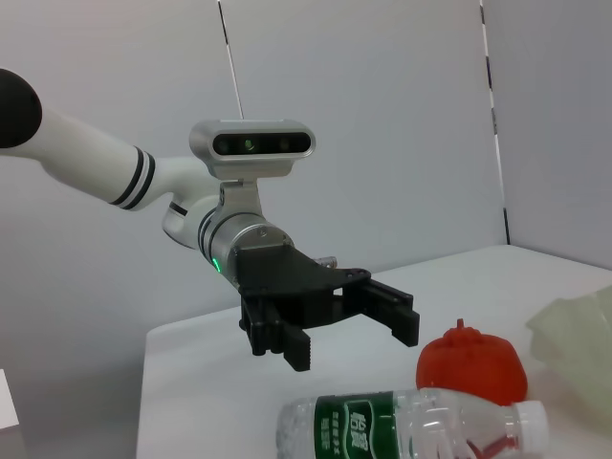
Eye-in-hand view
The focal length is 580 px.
what is distance of point (364, 309) to the camera -> Approximately 15.5 in
When you look at this photo, can you tell me which of the two, point (235, 53) or point (96, 179), is positioned farther away from the camera that took it? -> Point (235, 53)
By how much does the camera's distance to point (489, 257) exceed its distance to point (491, 349)? -> Approximately 19.1 in
what is distance of point (354, 139) to the camera -> Approximately 34.5 in
Depth estimate for point (95, 66), please. -> Approximately 30.4 in
